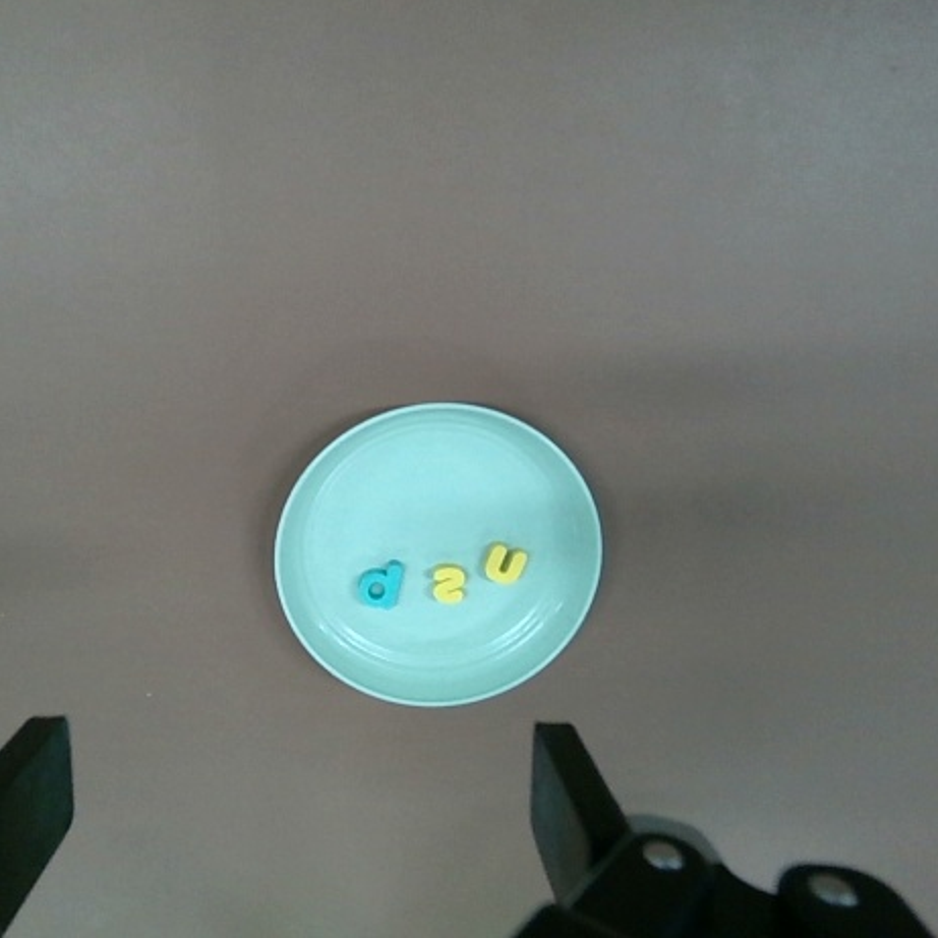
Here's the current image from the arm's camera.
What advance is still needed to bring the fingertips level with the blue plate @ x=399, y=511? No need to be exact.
Roughly 32 cm
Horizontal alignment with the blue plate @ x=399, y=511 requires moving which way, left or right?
Right
